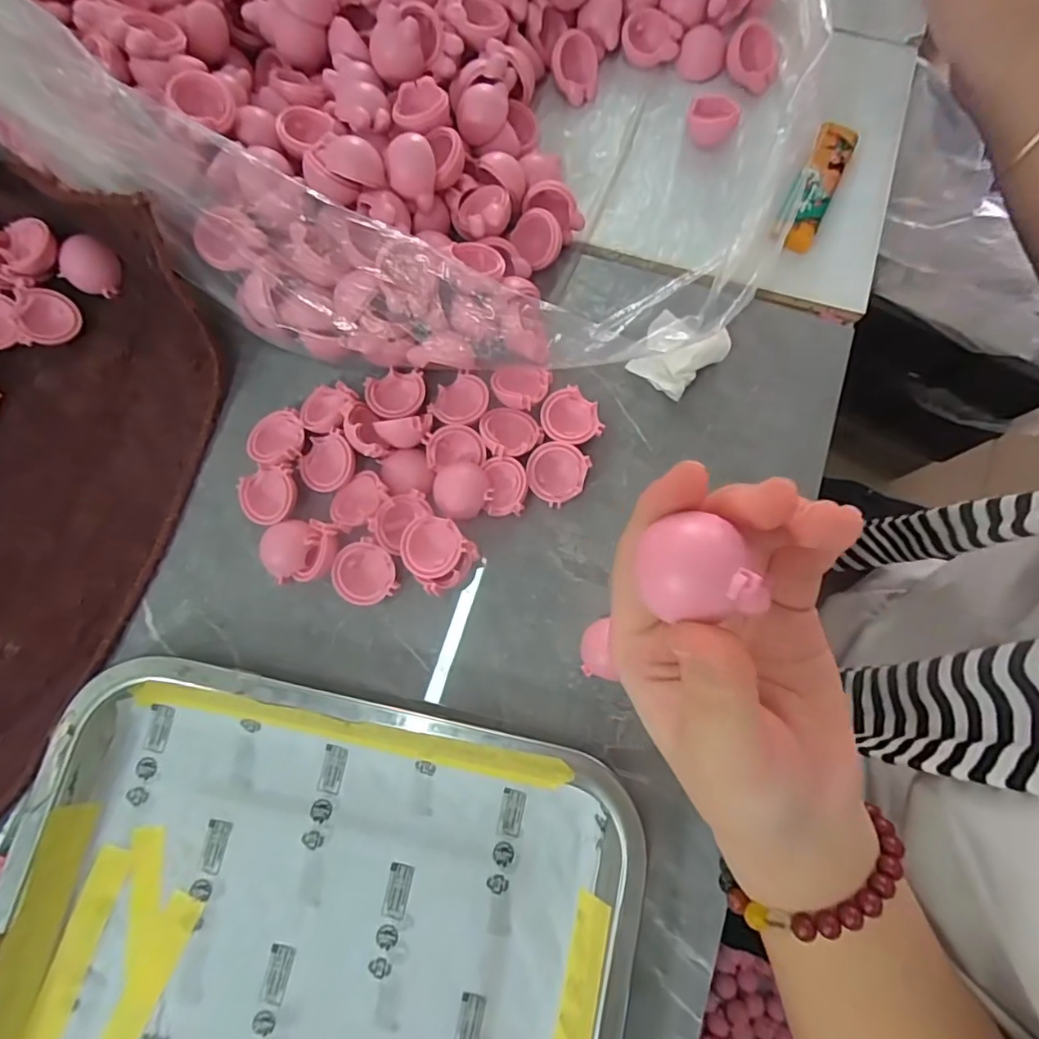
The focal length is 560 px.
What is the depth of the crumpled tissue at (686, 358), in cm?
29.6
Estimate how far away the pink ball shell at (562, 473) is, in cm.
28.4
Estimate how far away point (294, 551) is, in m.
0.27
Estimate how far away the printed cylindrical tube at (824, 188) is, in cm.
31.9
